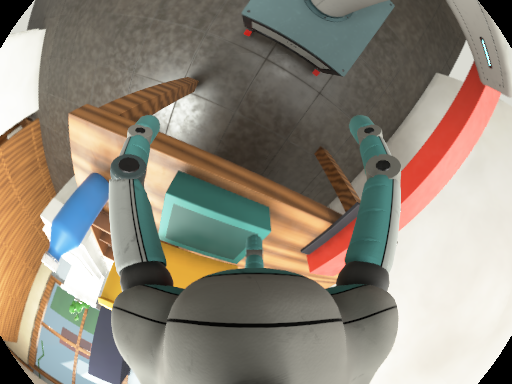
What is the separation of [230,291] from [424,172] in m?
0.38

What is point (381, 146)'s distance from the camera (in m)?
0.09

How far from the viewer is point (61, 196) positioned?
0.89m

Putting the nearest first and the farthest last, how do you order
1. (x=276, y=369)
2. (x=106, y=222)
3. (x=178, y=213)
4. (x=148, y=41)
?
(x=276, y=369) → (x=178, y=213) → (x=106, y=222) → (x=148, y=41)

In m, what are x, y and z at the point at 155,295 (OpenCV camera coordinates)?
(-0.032, 0.033, 0.043)

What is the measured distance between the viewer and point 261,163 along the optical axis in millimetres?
1149

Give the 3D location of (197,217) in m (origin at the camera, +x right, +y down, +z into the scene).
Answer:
(-0.092, 0.040, 0.266)

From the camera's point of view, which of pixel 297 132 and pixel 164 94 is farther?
pixel 297 132

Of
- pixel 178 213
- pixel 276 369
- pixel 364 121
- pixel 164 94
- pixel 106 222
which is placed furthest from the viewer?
pixel 164 94

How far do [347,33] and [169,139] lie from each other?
2.385 feet

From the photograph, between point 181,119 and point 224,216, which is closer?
point 224,216

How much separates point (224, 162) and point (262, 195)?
0.10m

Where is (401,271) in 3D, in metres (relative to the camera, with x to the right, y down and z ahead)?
(0.768, 0.420, 0.642)

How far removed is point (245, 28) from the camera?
0.62 m

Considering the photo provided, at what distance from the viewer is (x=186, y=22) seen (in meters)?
0.56

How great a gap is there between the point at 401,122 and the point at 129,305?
1.49 meters

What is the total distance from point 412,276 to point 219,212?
98.4cm

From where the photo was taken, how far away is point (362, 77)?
75.1cm

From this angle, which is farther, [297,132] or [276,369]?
[297,132]

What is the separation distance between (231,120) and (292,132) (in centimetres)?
36.9

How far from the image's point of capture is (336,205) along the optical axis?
1.32 meters

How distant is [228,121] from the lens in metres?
0.96

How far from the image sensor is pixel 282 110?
920 millimetres
